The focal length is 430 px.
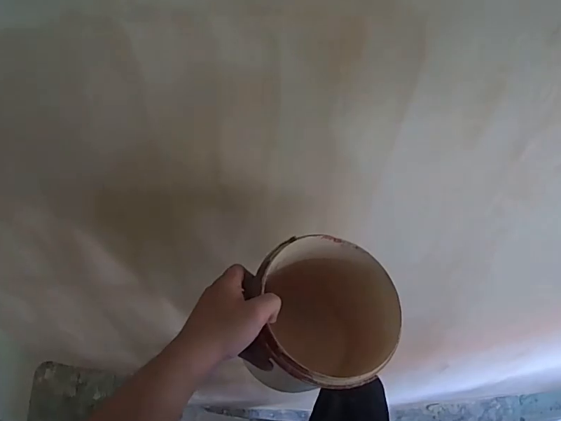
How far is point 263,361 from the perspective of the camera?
0.412 meters

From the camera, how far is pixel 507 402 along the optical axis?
5.592 ft

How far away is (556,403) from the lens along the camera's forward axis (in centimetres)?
165.5

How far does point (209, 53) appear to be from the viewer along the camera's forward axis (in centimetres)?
37.6

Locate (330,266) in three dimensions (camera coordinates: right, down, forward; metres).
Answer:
(0.071, 0.080, 0.614)

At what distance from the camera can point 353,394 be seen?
739mm

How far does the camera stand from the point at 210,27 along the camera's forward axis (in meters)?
0.355

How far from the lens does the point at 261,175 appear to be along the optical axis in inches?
20.21

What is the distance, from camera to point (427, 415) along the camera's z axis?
168.4cm

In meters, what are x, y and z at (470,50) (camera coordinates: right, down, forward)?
(0.159, -0.143, 0.331)

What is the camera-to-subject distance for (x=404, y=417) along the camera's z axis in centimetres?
167.9
